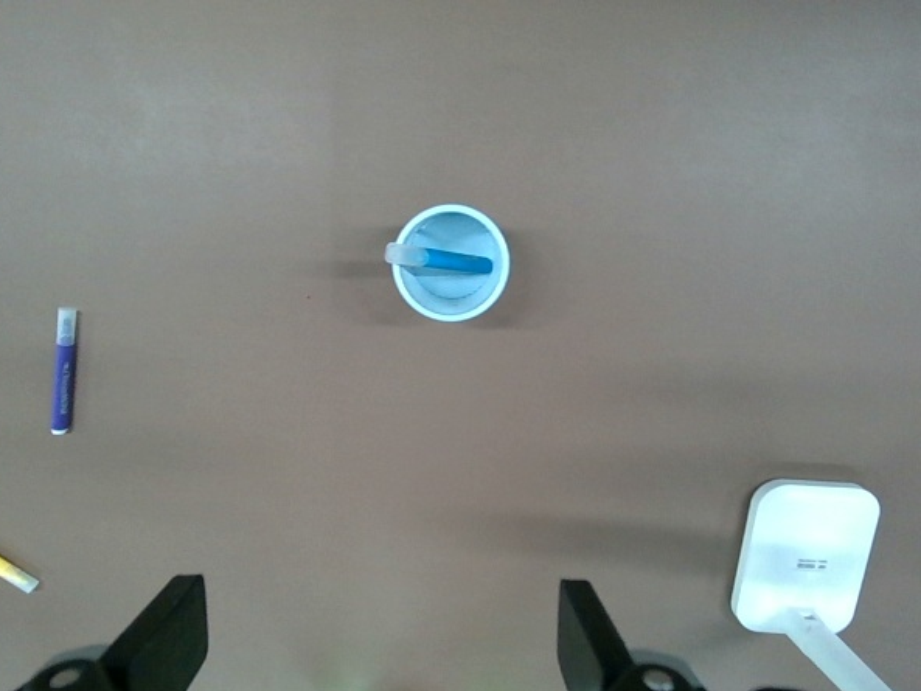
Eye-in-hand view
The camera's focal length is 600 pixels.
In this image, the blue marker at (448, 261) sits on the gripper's right.
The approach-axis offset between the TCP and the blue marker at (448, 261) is 348 millimetres.
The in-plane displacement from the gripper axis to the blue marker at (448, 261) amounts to 31 millimetres right and 114 millimetres up.
